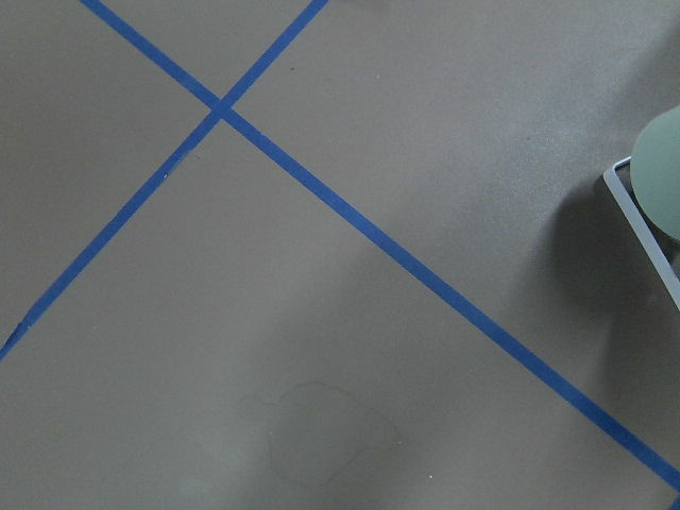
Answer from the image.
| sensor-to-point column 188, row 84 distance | 14.4 inches |
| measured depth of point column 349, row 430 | 12.6 inches |
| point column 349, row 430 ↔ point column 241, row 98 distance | 9.7 inches |
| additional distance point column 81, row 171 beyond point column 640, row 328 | 2.0 inches |
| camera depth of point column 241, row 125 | 14.1 inches |
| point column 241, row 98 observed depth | 14.2 inches |
